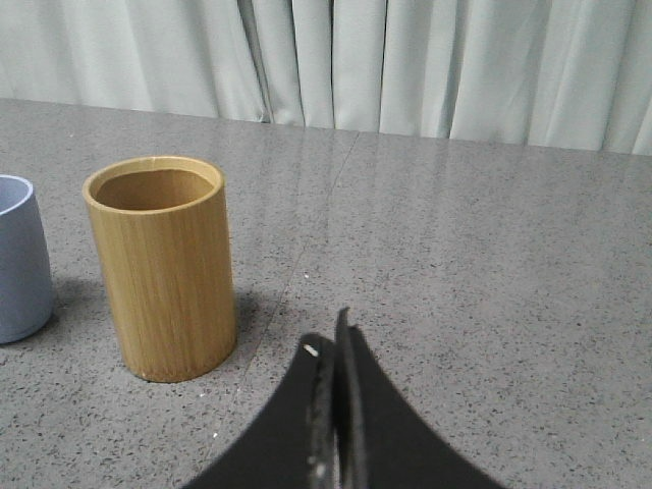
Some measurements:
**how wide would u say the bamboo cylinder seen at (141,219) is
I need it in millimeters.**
77 millimeters, roughly.

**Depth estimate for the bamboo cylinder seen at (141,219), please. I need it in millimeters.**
276 millimeters from the camera.

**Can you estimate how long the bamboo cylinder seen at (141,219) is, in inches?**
5.9 inches, roughly.

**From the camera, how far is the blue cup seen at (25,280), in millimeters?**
Approximately 356 millimeters.

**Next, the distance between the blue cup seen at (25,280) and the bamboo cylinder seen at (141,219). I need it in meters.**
The distance is about 0.141 meters.

